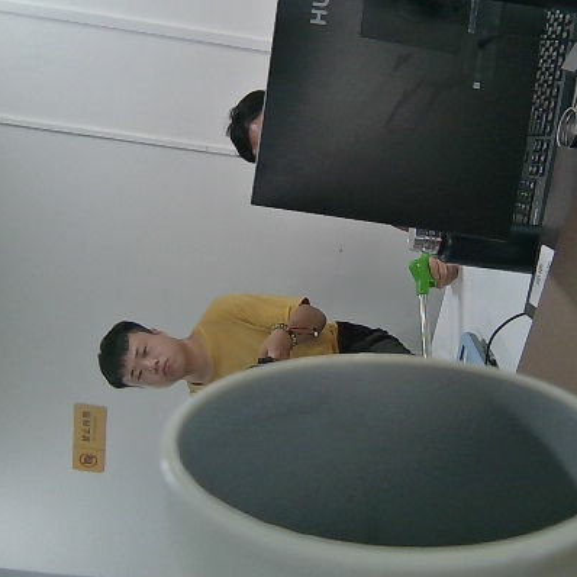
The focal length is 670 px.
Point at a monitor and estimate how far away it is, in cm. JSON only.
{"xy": [397, 105], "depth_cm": 78.2}
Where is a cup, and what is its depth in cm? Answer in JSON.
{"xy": [366, 470], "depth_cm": 15.4}
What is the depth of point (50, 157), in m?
2.68
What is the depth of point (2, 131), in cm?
263.6
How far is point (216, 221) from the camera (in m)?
2.79
